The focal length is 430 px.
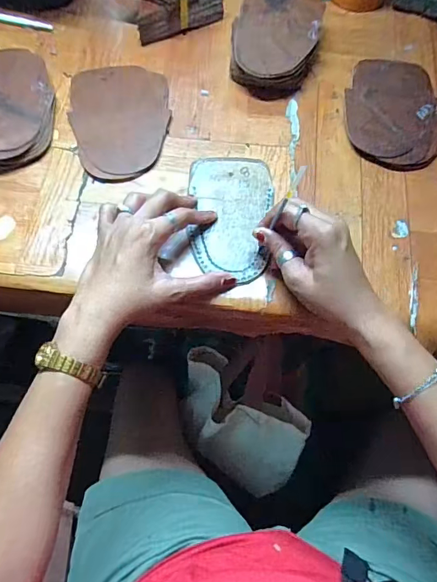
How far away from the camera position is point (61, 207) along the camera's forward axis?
1.441 feet

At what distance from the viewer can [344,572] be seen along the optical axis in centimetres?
35.6

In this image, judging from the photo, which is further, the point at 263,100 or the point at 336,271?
the point at 263,100

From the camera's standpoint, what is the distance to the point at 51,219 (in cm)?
43.3

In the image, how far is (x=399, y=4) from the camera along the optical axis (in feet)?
2.02

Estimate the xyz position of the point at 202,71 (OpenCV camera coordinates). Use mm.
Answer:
(-20, -274, 540)

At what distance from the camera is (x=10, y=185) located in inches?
17.58

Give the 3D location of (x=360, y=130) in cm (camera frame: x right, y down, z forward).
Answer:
(16.3, -18.5, 49.7)

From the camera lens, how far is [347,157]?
1.588ft

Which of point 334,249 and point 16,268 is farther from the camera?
point 16,268

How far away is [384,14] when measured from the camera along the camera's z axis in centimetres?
61.8

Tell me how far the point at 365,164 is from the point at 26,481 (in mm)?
446

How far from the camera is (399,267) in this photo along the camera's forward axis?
1.394 ft

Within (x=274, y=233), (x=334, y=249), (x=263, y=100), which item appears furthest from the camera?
(x=263, y=100)

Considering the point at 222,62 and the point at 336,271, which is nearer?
the point at 336,271

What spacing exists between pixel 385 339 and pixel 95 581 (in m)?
0.39

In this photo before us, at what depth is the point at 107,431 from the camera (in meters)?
0.63

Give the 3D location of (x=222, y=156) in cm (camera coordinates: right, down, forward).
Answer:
(0.4, -15.0, 48.1)

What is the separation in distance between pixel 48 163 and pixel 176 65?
214 mm

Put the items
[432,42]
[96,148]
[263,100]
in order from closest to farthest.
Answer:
[96,148]
[263,100]
[432,42]

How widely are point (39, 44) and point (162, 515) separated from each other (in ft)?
1.94

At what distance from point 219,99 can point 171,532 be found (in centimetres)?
50.5

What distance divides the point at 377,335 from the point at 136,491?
34.4cm
